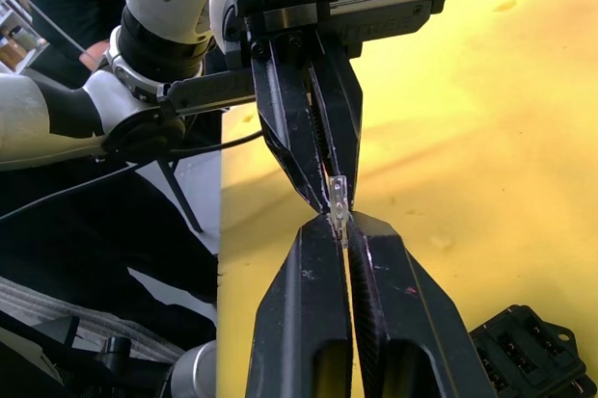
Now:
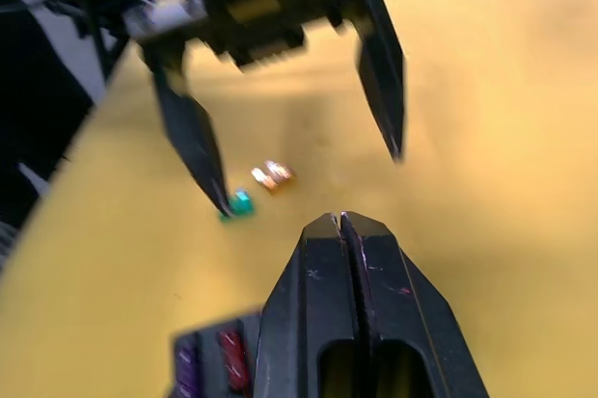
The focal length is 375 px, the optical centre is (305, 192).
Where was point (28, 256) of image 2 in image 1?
[220, 363]
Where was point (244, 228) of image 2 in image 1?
hidden
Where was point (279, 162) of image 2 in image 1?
hidden
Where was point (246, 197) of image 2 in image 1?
hidden
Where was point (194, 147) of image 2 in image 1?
hidden
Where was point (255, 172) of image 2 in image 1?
hidden
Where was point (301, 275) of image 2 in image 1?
on the gripper
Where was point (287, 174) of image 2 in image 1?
hidden
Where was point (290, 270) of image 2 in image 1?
on the gripper
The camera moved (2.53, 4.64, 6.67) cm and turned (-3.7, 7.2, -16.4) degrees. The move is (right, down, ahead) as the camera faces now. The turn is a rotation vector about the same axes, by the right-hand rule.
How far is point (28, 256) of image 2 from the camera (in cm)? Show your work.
In image 1: (220, 363)
Lens distortion: small
With the camera's turn undone = (220, 363) rotated by (3.7, -7.2, 16.4) degrees = (129, 304)
Parallax in x = 129 - 28 = 101 px
Pixels from centre = 129 - 305 = -176 px
Depth = (focal length * move right - pixels from centre * move ahead) / parallax = (375 * 2.53 - (-176) * 6.67) / 101 = (948.75 - (-1173.92)) / 101 = 2122.67 / 101 = 21.0 cm
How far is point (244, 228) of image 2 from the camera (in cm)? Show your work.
In image 1: hidden, so can't triangulate
Depth by eye ~ 19.1 cm
